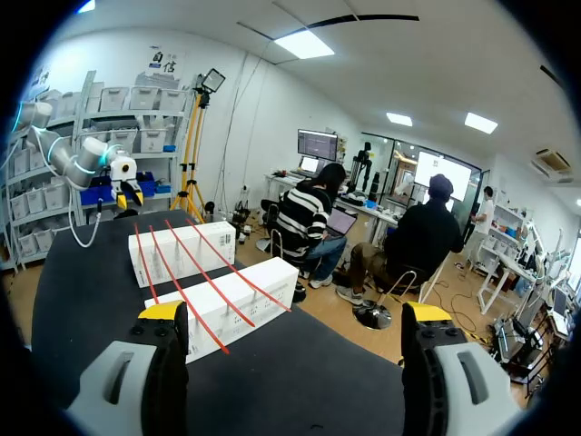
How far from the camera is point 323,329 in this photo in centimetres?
35.6

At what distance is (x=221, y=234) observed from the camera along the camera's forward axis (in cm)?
45.1

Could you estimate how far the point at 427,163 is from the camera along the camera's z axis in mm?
1553

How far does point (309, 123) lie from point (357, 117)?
208.9 centimetres

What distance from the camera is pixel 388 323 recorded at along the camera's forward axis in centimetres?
130.7

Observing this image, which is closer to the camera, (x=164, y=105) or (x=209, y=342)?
(x=209, y=342)

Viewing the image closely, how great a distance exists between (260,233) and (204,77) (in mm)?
2022

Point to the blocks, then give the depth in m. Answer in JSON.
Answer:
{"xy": [213, 325], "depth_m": 0.234}

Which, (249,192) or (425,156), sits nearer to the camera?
(425,156)

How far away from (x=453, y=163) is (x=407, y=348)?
6.748ft

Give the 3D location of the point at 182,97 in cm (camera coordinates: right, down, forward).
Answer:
(-114.0, -125.5, 136.6)

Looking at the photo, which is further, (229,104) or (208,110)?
(229,104)

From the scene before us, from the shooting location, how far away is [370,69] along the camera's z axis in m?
1.969

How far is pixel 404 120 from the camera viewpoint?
11.445ft

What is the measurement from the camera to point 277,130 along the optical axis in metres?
3.110

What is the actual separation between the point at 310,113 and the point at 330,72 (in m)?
1.173

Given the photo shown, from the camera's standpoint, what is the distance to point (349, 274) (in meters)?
1.549

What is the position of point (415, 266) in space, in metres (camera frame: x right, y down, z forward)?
(0.766, 0.281, 1.027)
